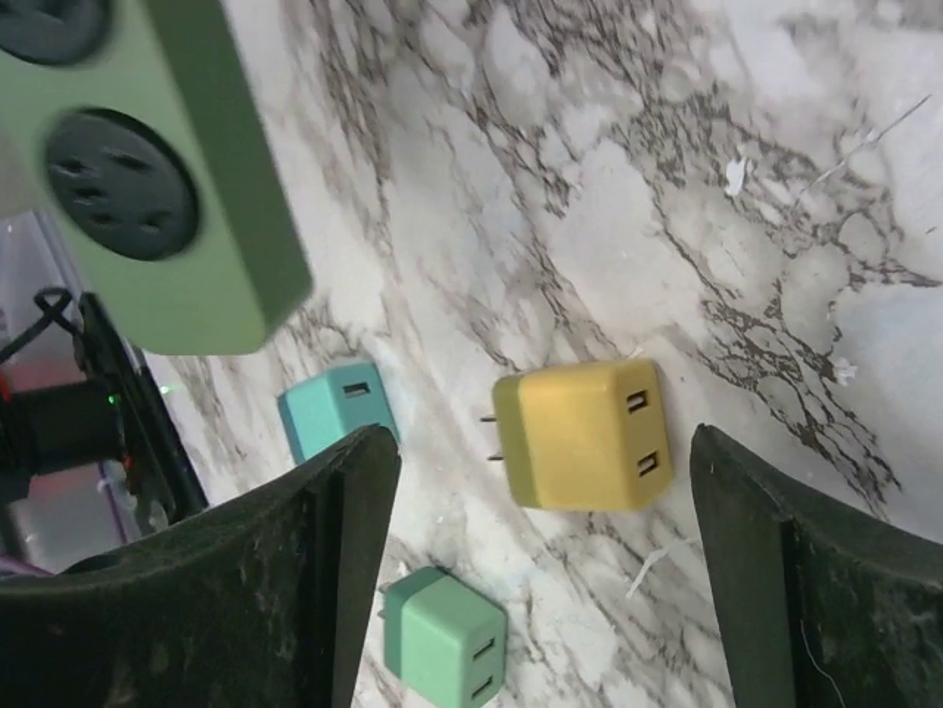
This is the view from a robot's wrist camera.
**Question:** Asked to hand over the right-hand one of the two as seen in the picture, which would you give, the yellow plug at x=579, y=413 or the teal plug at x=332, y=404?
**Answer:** the yellow plug

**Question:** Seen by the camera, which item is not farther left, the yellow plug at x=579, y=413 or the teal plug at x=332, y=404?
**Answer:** the yellow plug

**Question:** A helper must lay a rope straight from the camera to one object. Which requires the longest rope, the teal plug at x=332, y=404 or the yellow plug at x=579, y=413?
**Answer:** the teal plug

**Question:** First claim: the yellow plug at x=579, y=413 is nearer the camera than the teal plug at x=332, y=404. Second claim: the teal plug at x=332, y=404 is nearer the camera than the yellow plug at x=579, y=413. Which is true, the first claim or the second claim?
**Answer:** the first claim

